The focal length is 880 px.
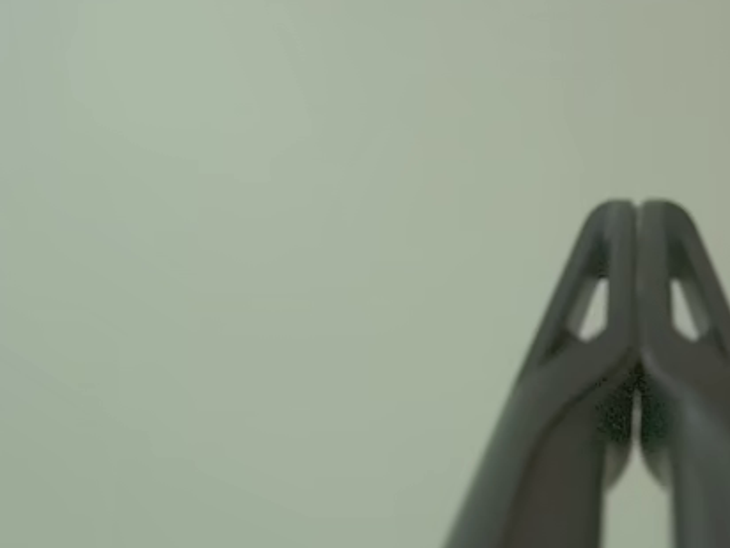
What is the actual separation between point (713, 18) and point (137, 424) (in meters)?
0.654

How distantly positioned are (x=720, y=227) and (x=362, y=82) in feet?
1.017

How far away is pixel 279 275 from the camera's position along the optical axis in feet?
2.654

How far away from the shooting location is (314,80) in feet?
2.315

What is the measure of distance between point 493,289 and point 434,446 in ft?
0.616

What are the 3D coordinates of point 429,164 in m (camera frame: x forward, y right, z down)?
(0.719, 0.050, -0.088)

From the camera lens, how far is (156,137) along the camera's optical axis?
2.514 ft

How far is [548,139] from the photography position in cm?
68.0

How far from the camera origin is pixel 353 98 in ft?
2.314

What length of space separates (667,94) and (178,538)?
68.3 cm

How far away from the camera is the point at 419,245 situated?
76.1 cm

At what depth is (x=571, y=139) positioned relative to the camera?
0.674 meters

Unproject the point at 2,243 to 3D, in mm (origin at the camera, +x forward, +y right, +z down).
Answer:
(856, -294, -30)

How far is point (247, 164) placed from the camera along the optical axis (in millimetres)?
759

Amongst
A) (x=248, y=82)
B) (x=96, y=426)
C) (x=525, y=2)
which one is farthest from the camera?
(x=96, y=426)

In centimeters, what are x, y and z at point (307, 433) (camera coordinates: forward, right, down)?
(89.8, -4.9, 14.9)

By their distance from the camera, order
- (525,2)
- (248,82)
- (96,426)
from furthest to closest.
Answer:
1. (96,426)
2. (248,82)
3. (525,2)

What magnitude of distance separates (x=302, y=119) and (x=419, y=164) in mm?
96

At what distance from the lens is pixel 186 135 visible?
75.8 cm

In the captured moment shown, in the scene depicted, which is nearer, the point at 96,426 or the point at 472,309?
the point at 472,309

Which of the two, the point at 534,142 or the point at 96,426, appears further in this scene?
the point at 96,426

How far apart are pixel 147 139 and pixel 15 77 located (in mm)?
106
